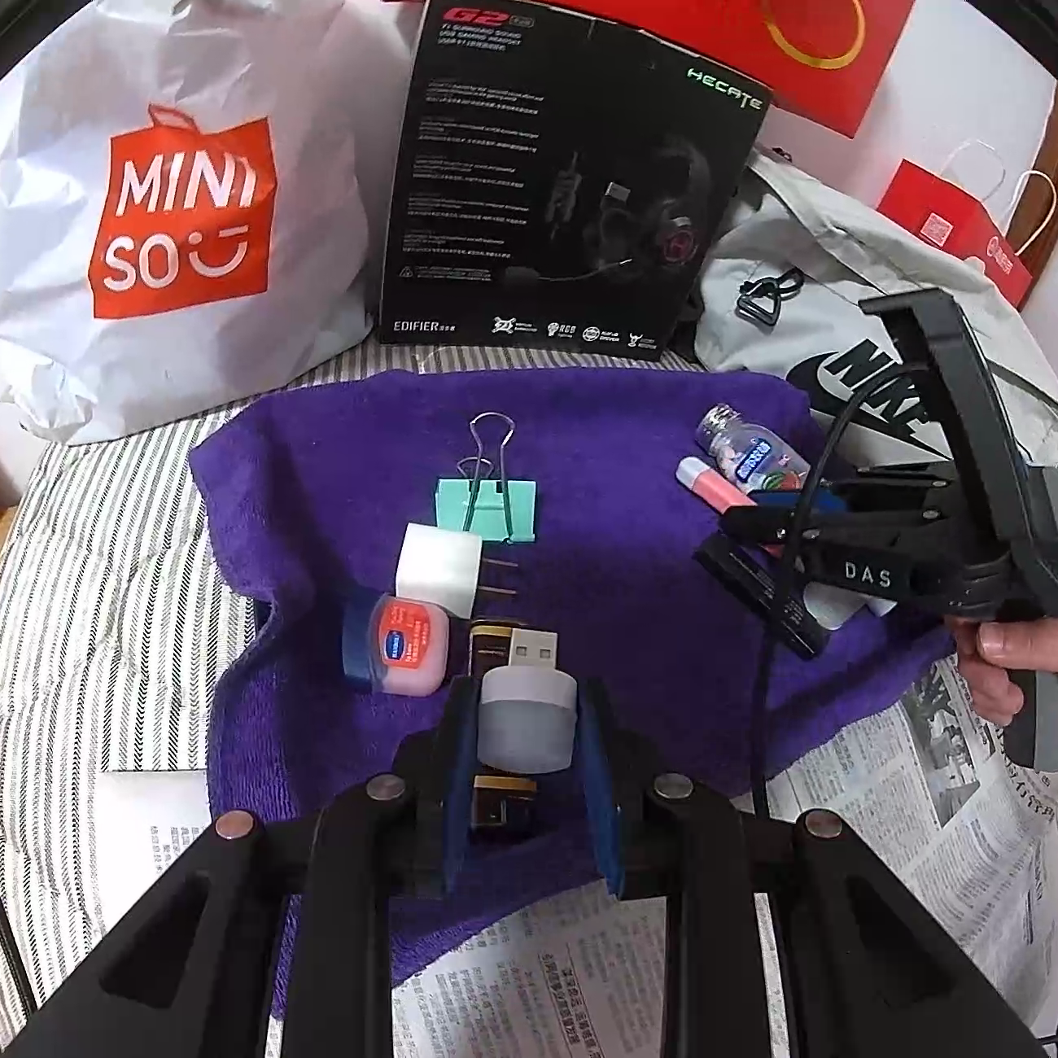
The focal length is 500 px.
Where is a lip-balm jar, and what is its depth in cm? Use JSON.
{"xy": [395, 640], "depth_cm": 15.7}
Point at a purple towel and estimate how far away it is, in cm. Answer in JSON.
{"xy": [314, 483], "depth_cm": 19.9}
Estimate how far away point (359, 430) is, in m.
0.211
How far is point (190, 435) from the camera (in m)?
0.219
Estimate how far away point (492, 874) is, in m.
0.118
